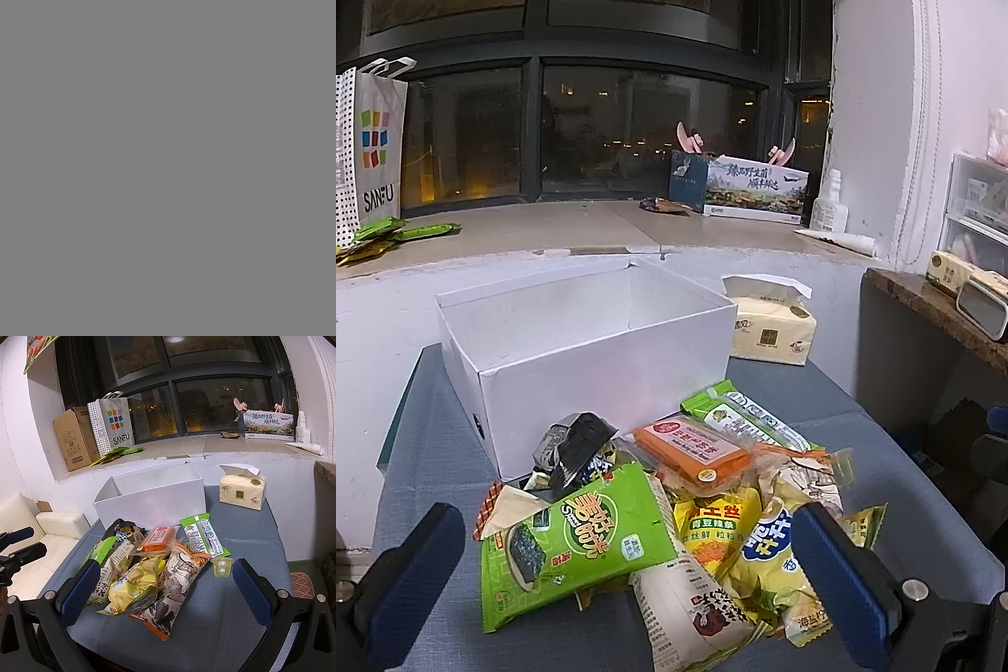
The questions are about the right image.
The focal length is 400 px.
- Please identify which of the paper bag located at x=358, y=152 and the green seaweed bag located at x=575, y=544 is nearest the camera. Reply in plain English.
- Going with the green seaweed bag.
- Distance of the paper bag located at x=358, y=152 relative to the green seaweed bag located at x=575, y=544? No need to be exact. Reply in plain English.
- Around 33 in.
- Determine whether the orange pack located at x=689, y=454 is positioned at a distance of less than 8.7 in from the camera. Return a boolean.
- False
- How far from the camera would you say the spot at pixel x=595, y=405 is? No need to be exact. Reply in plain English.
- About 14 in from the camera.
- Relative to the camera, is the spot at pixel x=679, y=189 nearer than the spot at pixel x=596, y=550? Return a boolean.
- False
